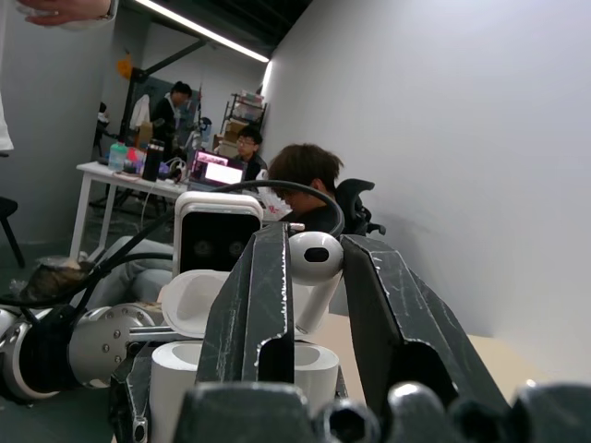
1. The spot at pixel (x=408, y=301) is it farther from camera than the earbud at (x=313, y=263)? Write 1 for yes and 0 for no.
0
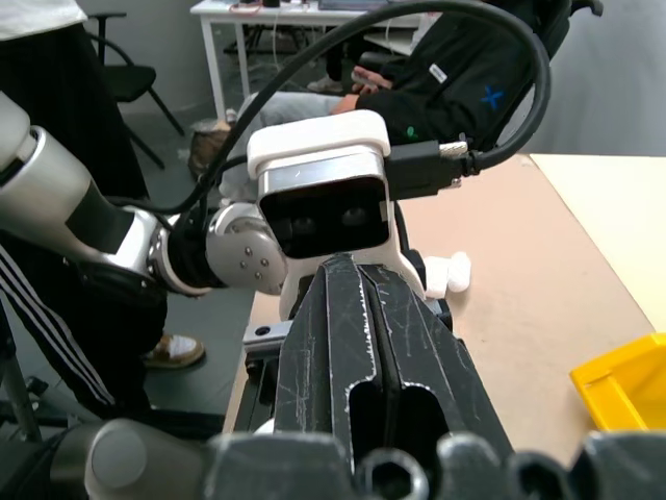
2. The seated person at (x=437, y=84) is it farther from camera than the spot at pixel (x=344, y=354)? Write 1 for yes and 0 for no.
1
